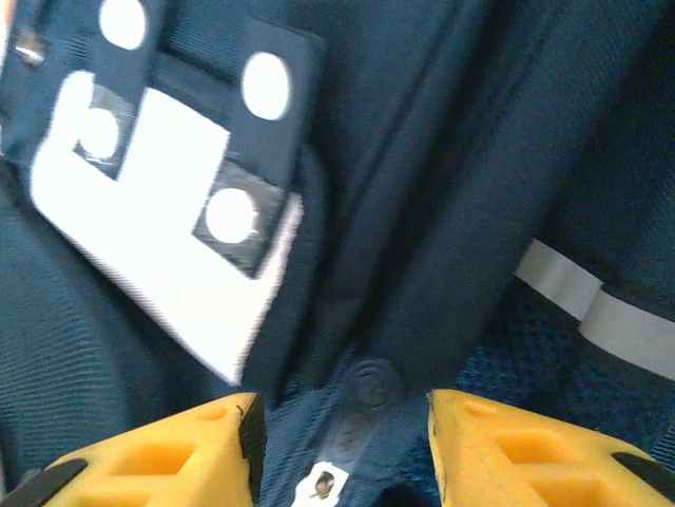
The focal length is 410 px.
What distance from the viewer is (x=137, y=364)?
0.391 ft

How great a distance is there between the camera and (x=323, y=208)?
9.8 cm

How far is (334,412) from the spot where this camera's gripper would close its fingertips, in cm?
1.2

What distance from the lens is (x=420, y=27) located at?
88mm

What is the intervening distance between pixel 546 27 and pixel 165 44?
100mm

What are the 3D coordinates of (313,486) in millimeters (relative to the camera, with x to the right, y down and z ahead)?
(-7, 61, 107)

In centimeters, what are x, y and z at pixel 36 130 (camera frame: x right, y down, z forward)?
(-11.2, -4.5, 15.0)

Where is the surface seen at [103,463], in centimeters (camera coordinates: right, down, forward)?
(-3.6, 3.2, 6.2)

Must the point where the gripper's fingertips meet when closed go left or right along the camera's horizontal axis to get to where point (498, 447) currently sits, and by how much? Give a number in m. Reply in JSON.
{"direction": "right", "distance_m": 0.024}

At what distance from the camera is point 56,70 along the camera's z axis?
0.475ft

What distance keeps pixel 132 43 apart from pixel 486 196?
4.29 inches

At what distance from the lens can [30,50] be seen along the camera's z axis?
0.158 meters

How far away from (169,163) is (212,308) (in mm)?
44

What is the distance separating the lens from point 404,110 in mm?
90

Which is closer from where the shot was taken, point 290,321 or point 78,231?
point 290,321

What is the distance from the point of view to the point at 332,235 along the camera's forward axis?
100 millimetres

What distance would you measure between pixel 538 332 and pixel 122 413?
113 millimetres

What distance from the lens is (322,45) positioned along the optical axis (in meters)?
0.092

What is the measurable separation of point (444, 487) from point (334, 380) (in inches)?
1.39

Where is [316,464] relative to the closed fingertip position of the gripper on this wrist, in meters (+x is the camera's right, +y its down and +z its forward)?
(-0.007, 0.019, 0.013)

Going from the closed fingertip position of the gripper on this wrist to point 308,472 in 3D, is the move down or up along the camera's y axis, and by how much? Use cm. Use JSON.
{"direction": "down", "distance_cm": 2.2}

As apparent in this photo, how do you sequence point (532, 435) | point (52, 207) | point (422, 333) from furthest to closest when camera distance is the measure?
point (52, 207) → point (422, 333) → point (532, 435)

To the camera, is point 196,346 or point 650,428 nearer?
point 650,428

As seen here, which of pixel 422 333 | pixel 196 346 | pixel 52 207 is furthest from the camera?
pixel 52 207

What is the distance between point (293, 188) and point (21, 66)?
142 millimetres

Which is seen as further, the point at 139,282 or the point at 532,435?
the point at 139,282

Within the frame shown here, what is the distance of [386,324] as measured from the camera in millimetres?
98
